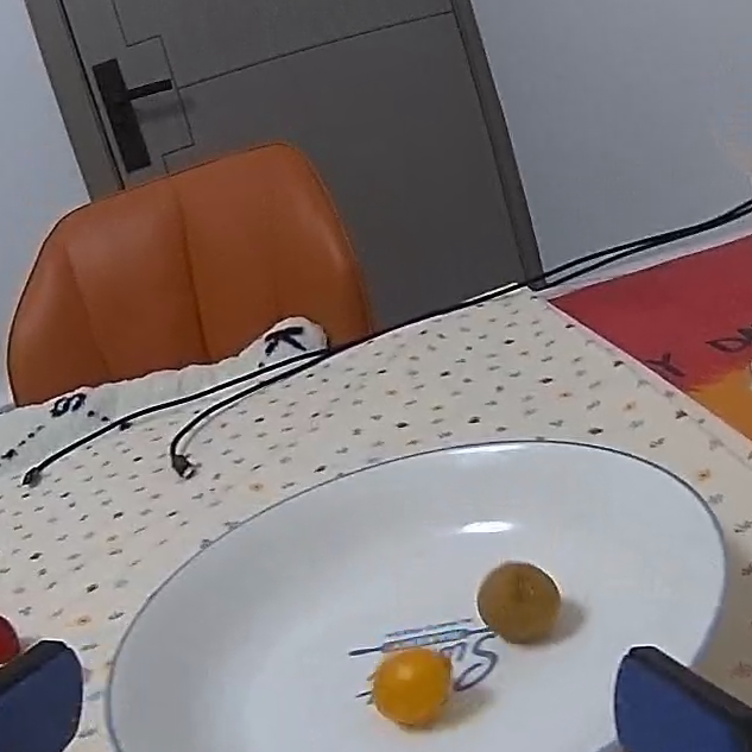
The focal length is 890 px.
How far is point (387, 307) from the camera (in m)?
1.94
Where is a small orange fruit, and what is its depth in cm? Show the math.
Location: (414, 682)
Endpoints: (372, 687), (452, 687)
Size in the image = 452 - 372 = 80 px
Physical size ≈ 2.5 cm
Depth = focal length · physical size / size in the image = 890 · 2.5 / 80 = 27.8 cm
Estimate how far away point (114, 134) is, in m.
1.71
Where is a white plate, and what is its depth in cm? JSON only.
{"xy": [242, 714], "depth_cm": 30.3}
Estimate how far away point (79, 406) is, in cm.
100.3
